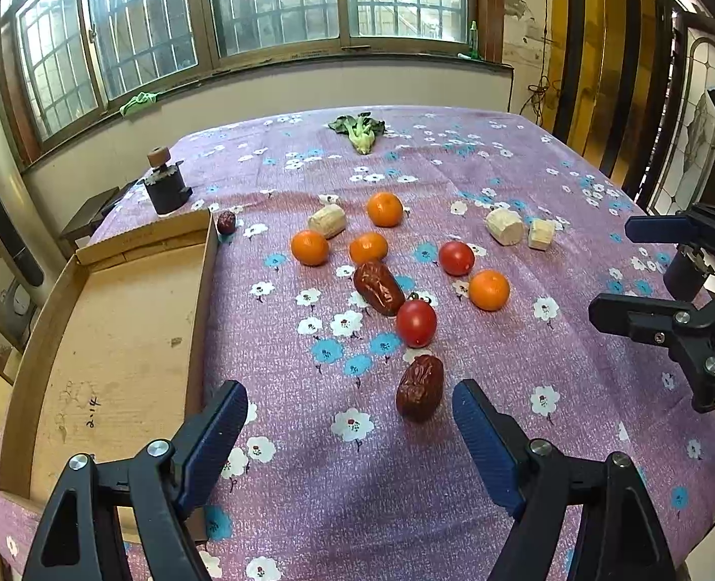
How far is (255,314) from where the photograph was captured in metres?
0.244

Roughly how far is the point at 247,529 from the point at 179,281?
233mm

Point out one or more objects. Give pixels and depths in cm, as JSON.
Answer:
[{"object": "shallow cardboard tray", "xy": [127, 322], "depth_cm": 23.5}, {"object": "tomato", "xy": [417, 322], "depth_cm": 20.4}]

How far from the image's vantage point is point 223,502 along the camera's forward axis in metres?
0.142

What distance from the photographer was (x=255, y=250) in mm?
301

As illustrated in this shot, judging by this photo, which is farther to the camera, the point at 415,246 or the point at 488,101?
the point at 488,101

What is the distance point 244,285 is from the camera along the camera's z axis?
269 millimetres

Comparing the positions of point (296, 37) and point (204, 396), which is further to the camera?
point (296, 37)

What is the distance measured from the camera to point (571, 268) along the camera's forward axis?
26.8cm

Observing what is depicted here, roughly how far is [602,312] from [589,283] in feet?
0.637

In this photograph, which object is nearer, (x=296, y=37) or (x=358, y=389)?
(x=358, y=389)

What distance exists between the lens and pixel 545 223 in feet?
0.911

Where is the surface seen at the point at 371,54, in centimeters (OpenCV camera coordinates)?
(6.8, -100.4, 104.8)

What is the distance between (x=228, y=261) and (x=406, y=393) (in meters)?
0.218

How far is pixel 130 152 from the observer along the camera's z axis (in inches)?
44.90

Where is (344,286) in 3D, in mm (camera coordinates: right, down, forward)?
(-11, -3, 263)

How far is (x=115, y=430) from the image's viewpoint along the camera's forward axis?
0.162 m

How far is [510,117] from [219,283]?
785 millimetres
